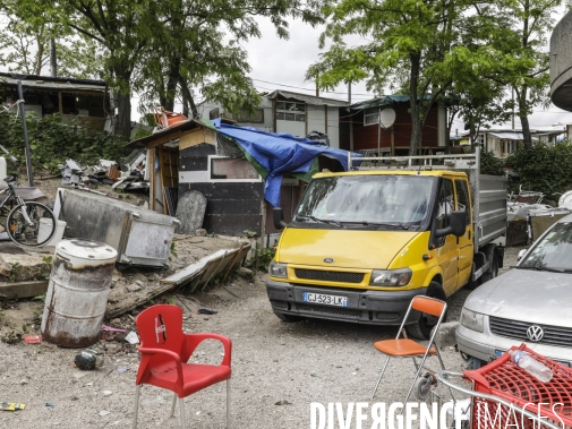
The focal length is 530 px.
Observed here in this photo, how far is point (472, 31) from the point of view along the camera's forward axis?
66.9 ft

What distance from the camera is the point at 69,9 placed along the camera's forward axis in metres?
18.0

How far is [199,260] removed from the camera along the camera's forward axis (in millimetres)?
8869

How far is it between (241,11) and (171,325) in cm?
1909

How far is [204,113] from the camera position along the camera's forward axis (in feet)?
91.6

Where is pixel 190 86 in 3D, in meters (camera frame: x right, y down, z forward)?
(-4.00, -5.37, 21.94)

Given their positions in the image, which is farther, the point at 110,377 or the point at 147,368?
the point at 110,377

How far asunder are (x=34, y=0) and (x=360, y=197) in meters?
15.2

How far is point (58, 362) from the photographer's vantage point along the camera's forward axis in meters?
5.29

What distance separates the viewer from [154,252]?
25.5ft

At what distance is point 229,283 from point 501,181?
18.5ft

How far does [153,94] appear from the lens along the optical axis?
67.5 ft

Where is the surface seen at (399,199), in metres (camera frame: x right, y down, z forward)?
(1.46, -0.19, 6.86)

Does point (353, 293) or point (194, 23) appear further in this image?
point (194, 23)

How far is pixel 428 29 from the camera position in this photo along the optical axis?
18.0 meters

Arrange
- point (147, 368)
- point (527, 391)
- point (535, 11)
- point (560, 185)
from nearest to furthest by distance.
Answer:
point (527, 391) < point (147, 368) < point (535, 11) < point (560, 185)

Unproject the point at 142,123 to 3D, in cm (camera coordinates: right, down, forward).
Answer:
(-609, -383, 2206)

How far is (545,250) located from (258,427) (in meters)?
3.54

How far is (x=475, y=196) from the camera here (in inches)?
324

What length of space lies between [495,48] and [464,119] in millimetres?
8346

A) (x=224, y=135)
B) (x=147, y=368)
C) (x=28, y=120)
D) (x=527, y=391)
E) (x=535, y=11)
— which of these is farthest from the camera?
(x=535, y=11)

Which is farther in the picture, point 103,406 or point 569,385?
point 103,406

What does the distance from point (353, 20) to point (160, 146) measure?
10.1 metres
